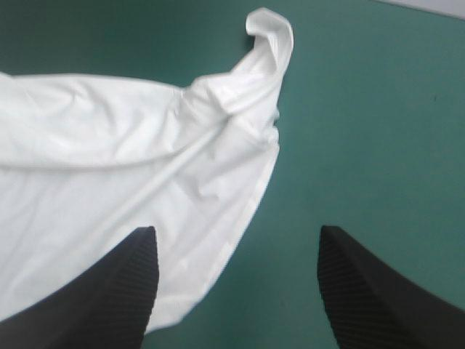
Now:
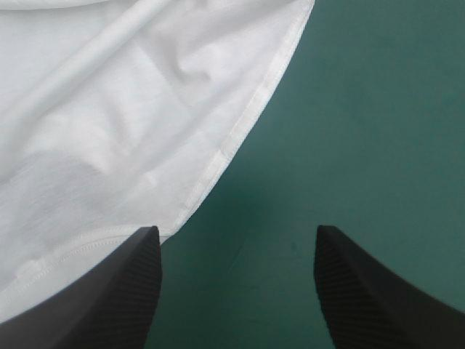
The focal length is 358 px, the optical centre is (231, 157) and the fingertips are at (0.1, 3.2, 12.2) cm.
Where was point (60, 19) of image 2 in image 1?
[126, 171]
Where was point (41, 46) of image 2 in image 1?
[114, 187]
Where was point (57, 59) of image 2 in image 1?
[124, 194]
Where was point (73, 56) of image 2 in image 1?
[135, 192]
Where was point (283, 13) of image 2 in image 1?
[261, 156]
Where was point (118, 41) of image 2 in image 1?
[162, 181]
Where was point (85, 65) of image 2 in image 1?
[142, 197]
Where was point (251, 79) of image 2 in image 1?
[244, 195]
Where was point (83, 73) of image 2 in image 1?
[141, 201]
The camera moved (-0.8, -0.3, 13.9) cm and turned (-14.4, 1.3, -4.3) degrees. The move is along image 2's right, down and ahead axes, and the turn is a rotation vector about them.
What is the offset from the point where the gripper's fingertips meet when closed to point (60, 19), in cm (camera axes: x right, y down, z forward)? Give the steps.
In image 1: (126, 171)
Lens distortion: small
With the camera's turn undone = (126, 171) rotated by (14.4, -1.3, 4.3) degrees = (117, 71)
Shift in x = 117 - 60 = 57 px
Pixels from centre = 117 - 231 = -114 px
Depth = (focal length × move right - pixels from centre × move ahead) / shift = (358 × (-0.8) - (-114) × 13.9) / 57 = (-286.4 - (-1584.6)) / 57 = 1298.2 / 57 = 22.8 cm
Right of the camera = (x - centre x) × depth / focal length = (60 - 231) × 22.8 / 358 = -10.9 cm
Down from the camera = (y - centre y) × depth / focal length = (19 - 157) × 22.8 / 358 = -8.8 cm
Offset = (right, down, depth) - fingertips = (-10.9, -8.8, 22.8) - (0.1, 3.2, 12.2) = (-11.0, -12.0, 10.6) cm
Between the fingers? no
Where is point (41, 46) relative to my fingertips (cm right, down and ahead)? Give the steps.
In image 1: (114, 187)
Lens distortion: small
With the camera's turn undone = (114, 187) rotated by (14.4, -1.3, 4.3) degrees = (105, 87)
Shift in x = 105 - 41 = 64 px
Pixels from centre = 105 - 231 = -126 px
Depth = (focal length × move right - pixels from centre × move ahead) / shift = (358 × (-0.8) - (-126) × 13.9) / 64 = (-286.4 - (-1751.4)) / 64 = 1465 / 64 = 22.9 cm
Right of the camera = (x - centre x) × depth / focal length = (41 - 231) × 22.9 / 358 = -12.2 cm
Down from the camera = (y - centre y) × depth / focal length = (46 - 157) × 22.9 / 358 = -7.1 cm
Offset = (right, down, depth) - fingertips = (-12.2, -7.1, 22.9) - (0.1, 3.2, 12.2) = (-12.3, -10.3, 10.7) cm
Between the fingers? no
